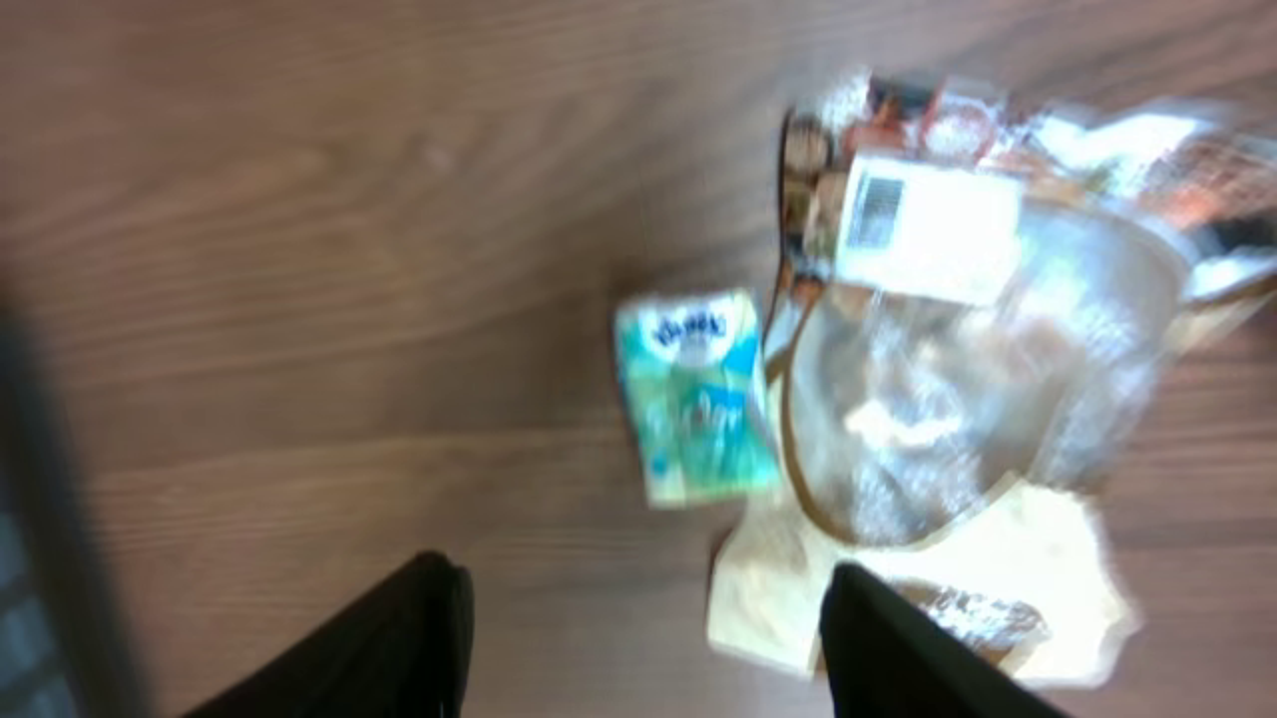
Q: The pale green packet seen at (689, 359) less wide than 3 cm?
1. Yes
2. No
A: 2
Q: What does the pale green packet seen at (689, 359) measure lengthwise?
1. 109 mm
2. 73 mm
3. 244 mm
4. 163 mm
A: 2
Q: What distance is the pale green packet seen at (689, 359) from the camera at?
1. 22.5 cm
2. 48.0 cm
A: 1
